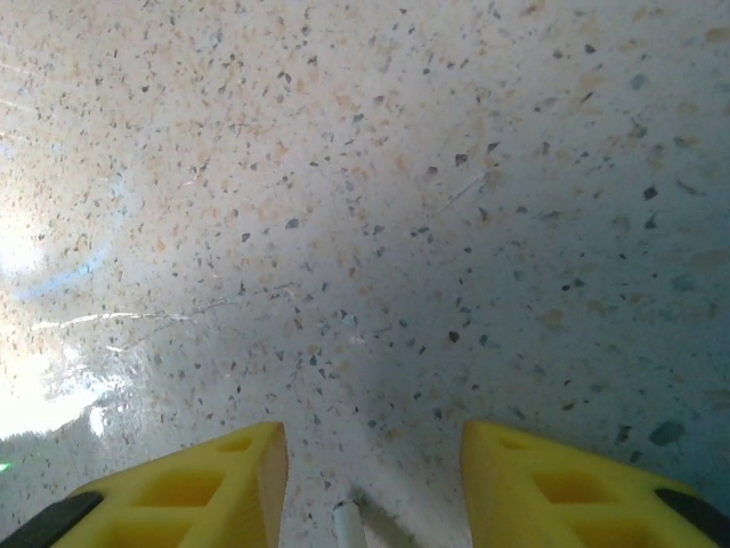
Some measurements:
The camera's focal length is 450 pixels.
> Compute the depth of the surface at x=162, y=81 in camera coordinates.
[1] 29.3 cm [2] 8.4 cm [3] 54.7 cm [4] 15.7 cm
4
> Say which is nearer to the lens: the surface at x=132, y=448 or the thin white earbud stem located at x=345, y=529.
[1] the surface at x=132, y=448 [2] the thin white earbud stem located at x=345, y=529
2
> Camera distance of the surface at x=443, y=372?
[1] 9.8 cm [2] 4.6 cm
1
> distance camera the surface at x=338, y=365
[1] 11.4 cm [2] 3.4 cm [3] 1.8 cm [4] 6.2 cm
1
> What is the distance between the camera and the surface at x=128, y=506?
[1] 2.7 cm [2] 6.0 cm [3] 4.0 cm [4] 1.8 cm
2
> I'd like to know which is nearer the camera: the surface at x=215, y=387 or the surface at x=413, y=51.
[1] the surface at x=215, y=387 [2] the surface at x=413, y=51
2
